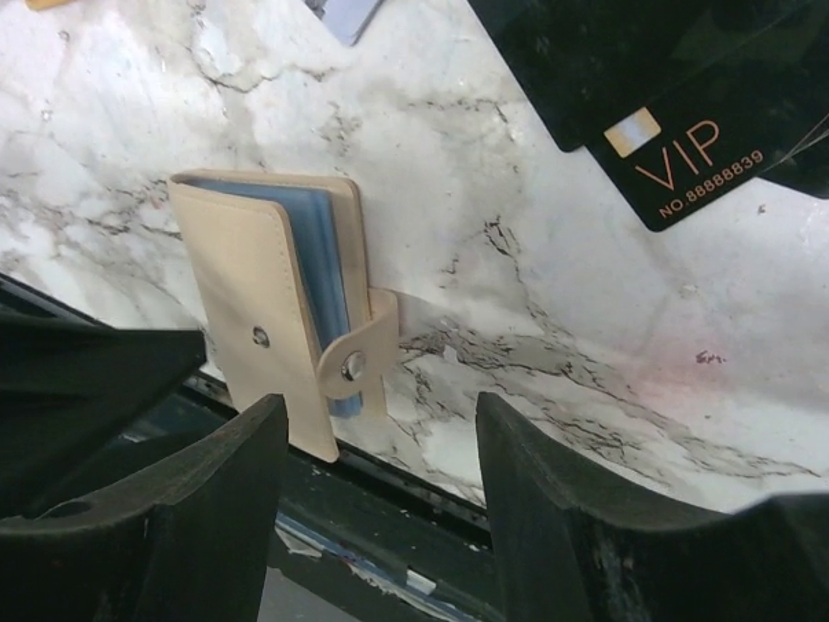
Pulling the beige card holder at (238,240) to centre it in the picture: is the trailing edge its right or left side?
left
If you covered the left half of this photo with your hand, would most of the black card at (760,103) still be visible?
yes
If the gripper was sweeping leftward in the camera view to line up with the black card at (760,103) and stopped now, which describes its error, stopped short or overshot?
overshot
